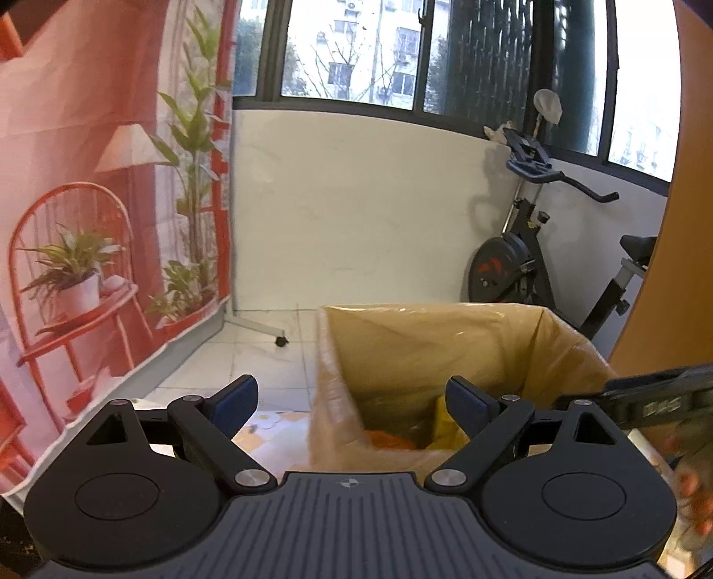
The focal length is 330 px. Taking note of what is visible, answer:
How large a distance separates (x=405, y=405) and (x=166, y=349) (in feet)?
3.27

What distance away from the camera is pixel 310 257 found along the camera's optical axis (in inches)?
62.59

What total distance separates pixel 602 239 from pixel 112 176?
1.73 m

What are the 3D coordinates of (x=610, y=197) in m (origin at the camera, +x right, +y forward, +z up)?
(1.018, 0.973, 0.416)

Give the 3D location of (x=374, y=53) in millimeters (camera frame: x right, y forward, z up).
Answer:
(104, 1289, 1215)

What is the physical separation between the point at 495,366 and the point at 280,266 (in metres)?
1.33

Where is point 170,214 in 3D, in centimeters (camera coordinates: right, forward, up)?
(-57.8, 92.2, 28.0)

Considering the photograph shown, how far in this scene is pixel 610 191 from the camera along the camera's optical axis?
101.0 cm

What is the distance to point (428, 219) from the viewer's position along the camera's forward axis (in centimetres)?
160.6

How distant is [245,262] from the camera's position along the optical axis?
5.036ft

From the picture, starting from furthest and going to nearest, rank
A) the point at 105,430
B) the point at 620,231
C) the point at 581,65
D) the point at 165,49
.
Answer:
the point at 581,65 > the point at 620,231 > the point at 165,49 > the point at 105,430

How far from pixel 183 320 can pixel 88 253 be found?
1.584ft

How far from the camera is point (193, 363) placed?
1.22 metres

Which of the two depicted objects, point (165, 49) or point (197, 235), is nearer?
point (165, 49)

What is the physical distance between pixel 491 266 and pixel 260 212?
1.11 m

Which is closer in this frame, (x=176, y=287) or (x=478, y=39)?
(x=176, y=287)

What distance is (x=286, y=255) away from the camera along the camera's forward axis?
5.120ft

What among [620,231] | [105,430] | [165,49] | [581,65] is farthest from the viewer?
[581,65]

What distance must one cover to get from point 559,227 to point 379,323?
1.45 m

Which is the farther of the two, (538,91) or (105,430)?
(538,91)

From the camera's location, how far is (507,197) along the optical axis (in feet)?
5.26

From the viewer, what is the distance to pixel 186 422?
0.257ft

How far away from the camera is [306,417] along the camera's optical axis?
0.47 metres
